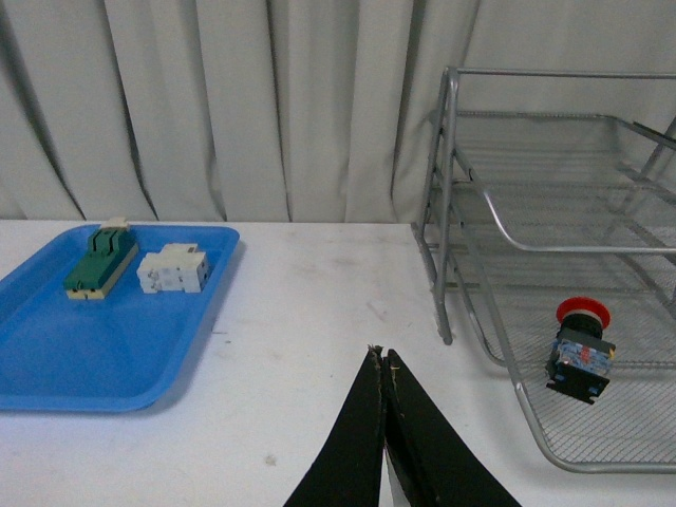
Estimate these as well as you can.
**Question:** The white block located at 174,269 narrower than 2 inches?
**Answer:** No.

**Question:** To get the green switch block located at 100,261 to the horizontal middle of the wrist-camera image, which way does it need to be moved sideways?
**Answer:** Right.

**Question:** If the white block located at 174,269 had to go to where the green switch block located at 100,261 is, what would the move be in the camera's left/right, up/down and forward/back directions?
**Answer:** Left: 4.2 inches, up: 0.4 inches, forward: 1.0 inches.

